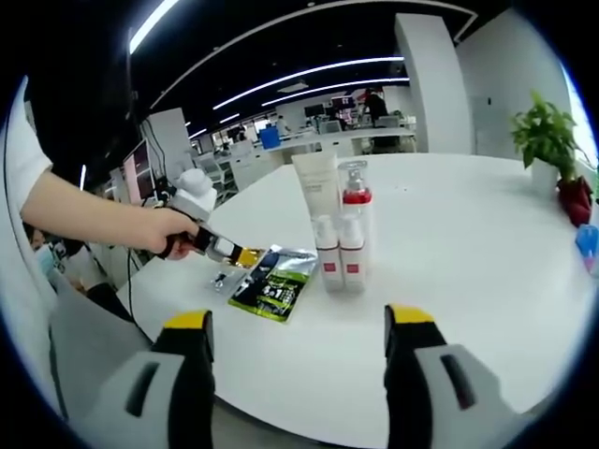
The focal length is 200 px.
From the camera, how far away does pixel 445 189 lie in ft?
1.520

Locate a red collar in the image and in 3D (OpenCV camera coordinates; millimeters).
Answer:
(356, 201), at (73, -28, 240)

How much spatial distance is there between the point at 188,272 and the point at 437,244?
528 mm

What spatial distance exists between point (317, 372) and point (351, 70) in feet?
19.685

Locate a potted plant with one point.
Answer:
(546,140)

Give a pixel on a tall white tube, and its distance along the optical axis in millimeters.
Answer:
(314, 196), 263 millimeters

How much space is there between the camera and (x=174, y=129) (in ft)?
11.913

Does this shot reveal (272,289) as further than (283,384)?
Yes

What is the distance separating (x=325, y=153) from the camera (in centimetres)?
23.9

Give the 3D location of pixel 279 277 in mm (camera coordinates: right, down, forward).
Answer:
(-32, 92, 324)

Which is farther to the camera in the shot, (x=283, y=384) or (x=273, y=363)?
(x=273, y=363)

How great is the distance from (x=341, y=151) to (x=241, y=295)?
2.288 meters

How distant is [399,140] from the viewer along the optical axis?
2450 mm

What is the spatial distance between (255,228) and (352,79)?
18.888 feet

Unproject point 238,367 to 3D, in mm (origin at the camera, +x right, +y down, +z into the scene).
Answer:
(-75, 180, 188)

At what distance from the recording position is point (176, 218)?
0.241 meters

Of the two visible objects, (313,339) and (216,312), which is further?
(216,312)

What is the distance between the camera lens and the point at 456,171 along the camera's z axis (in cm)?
57.2

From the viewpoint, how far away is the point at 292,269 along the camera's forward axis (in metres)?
0.335

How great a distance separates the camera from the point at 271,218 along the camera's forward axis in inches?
21.74
